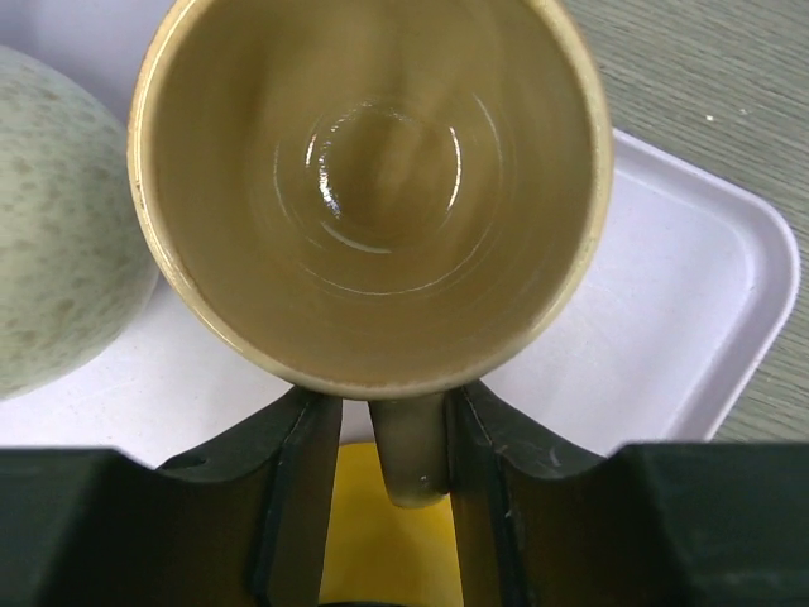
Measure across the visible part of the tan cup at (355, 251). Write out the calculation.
Real span ~ 7.6 cm
Edges: (152, 251), (593, 251)
Span in the image = 593 - 152 = 441 px
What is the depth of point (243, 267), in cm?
10.3
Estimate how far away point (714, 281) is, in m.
0.184
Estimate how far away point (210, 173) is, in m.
0.099
